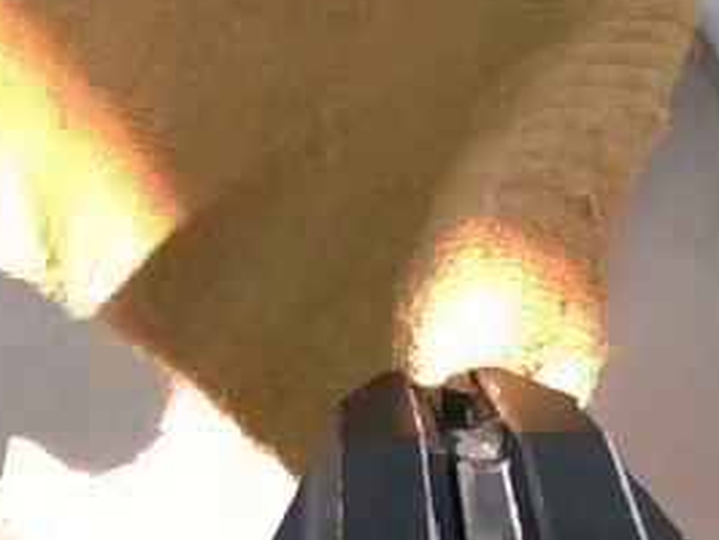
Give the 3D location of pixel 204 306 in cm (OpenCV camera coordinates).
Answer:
(-2.0, 0.5, 13.6)

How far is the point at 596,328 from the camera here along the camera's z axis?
0.103m

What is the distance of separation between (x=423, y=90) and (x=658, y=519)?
0.235 ft

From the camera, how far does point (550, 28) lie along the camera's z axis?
0.413 feet

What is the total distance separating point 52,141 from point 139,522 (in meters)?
0.066

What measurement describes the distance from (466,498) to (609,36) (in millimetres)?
66

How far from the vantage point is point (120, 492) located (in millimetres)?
177

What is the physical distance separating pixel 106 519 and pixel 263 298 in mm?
65

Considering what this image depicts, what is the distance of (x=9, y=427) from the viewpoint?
0.188 meters

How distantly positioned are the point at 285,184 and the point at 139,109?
0.084 feet

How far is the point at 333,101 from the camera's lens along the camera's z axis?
133 millimetres

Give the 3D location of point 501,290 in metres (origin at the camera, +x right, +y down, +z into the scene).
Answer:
(0.013, 0.002, 0.102)

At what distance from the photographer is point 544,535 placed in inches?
2.69

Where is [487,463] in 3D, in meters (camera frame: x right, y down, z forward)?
(0.009, 0.014, 0.077)

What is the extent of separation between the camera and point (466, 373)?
0.096 m

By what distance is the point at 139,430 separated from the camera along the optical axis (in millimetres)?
183

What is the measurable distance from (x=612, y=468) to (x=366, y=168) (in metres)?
0.064

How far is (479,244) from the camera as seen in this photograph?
0.348 ft
